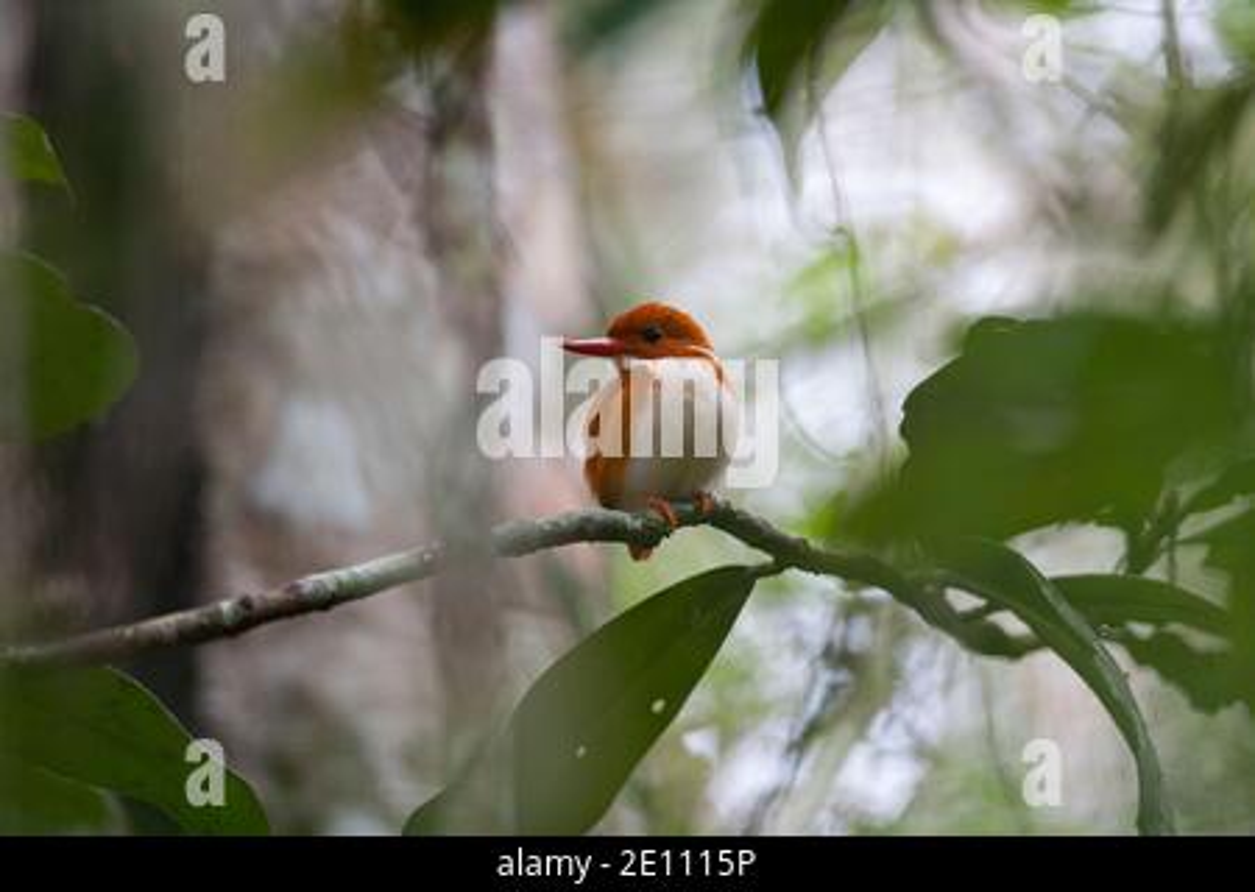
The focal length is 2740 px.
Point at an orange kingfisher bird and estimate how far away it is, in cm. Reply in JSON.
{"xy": [656, 413], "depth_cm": 101.8}
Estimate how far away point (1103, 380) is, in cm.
48.4
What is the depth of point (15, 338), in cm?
77.7
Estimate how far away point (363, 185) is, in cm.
126.5
